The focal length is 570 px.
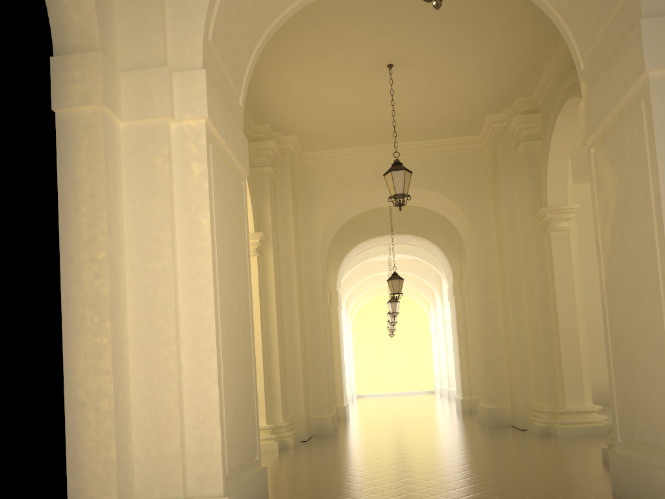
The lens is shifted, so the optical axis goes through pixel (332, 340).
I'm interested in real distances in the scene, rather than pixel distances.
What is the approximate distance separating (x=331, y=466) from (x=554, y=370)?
5120 mm

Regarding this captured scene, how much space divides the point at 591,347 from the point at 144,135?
50.6 feet

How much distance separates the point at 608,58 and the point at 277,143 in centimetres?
809

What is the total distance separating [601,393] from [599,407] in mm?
6813

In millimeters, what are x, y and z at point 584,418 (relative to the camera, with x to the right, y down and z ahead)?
(4608, 1421, 10388)

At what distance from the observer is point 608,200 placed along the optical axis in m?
5.44

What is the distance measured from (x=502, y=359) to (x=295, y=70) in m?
7.39

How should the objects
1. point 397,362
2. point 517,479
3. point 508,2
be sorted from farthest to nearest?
point 397,362 > point 508,2 > point 517,479

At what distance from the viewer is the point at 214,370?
15.4 feet

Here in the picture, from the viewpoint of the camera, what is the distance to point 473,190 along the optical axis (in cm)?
1306

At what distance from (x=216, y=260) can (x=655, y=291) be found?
365cm

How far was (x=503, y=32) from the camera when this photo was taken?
902 cm

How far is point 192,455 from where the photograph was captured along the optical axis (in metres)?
4.67

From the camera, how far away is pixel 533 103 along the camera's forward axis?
11274mm

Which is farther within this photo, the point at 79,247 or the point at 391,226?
the point at 391,226

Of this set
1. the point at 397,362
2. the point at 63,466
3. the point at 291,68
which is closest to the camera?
the point at 63,466

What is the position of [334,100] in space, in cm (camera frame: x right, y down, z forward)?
(4, -458, 1087)

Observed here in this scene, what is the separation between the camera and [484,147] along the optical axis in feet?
42.8

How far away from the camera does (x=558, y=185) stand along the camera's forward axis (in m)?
10.6

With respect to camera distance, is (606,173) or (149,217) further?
(606,173)

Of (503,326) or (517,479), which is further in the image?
(503,326)

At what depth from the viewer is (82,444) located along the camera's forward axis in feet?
14.3

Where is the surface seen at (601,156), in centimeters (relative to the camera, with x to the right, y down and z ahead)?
(261, -179, 554)
